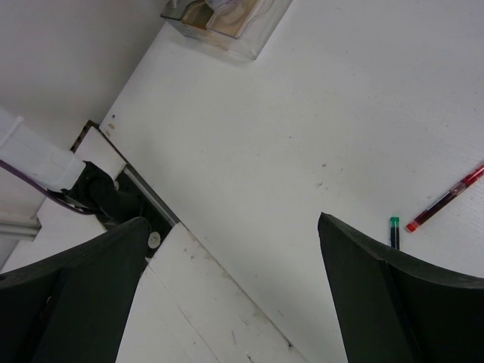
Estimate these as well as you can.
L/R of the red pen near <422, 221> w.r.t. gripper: right
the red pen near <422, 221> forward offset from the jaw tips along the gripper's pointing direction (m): 0.10
